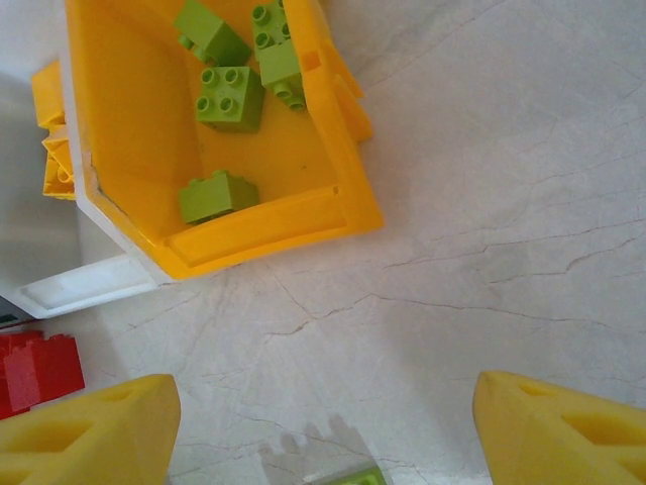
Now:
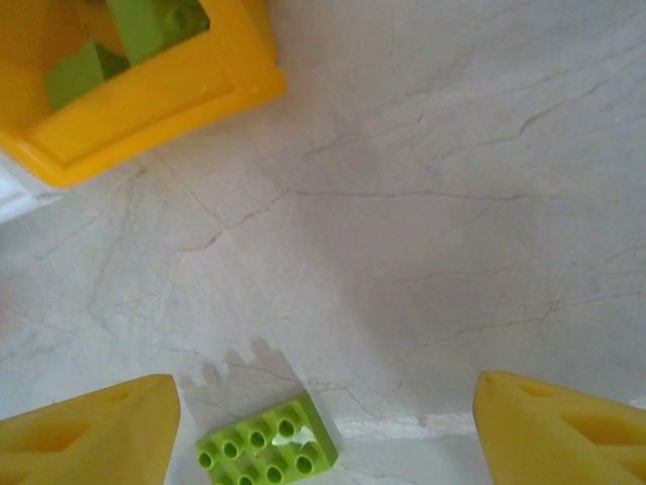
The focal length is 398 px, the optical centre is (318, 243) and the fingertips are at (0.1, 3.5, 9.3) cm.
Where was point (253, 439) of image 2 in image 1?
out of view
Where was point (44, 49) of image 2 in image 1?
[176, 168]
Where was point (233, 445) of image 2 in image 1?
out of view
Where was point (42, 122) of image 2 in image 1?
[182, 232]
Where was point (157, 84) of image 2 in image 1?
[284, 215]
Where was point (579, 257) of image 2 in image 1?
[617, 372]
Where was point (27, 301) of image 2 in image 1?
[117, 364]
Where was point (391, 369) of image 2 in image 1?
[455, 452]
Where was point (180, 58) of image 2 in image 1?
[307, 200]
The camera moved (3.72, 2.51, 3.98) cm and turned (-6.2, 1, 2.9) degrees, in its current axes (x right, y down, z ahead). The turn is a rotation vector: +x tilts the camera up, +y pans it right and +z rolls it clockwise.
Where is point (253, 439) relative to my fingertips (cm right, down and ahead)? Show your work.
In image 1: out of view, so can't triangulate
Depth ≈ 17.0 cm
Right of the camera = (x - centre x) · depth / focal length = (253 - 318) · 17.0 / 398 = -2.8 cm
Down from the camera = (y - centre y) · depth / focal length = (439 - 243) · 17.0 / 398 = 8.4 cm
Offset = (right, down, depth) - fingertips = (-2.8, 8.4, 17.0) - (0.1, 3.5, 9.3) = (-2.9, 4.9, 7.7) cm
Between the fingers? no
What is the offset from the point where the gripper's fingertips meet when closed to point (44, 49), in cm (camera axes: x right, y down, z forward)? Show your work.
In image 1: (176, 168)
Lens distortion: small
Corrected for the turn = (176, 168) rotated by (6.2, -1, -2.9) degrees = (159, 129)
Disparity in x = 159 - 44 = 115 px
Pixels from centre = 159 - 318 = -159 px
Depth = (focal length · move right - pixels from centre · move ahead) / disparity = (398 · 3.72 - (-159) · 3.98) / 115 = (1480.56 - (-632.82)) / 115 = 2113.38 / 115 = 18.4 cm
Right of the camera ≈ -12.8 cm
Down from the camera ≈ -9.1 cm
Offset = (right, down, depth) - fingertips = (-12.8, -9.1, 18.4) - (0.1, 3.5, 9.3) = (-12.9, -12.6, 9.1) cm
Between the fingers? no
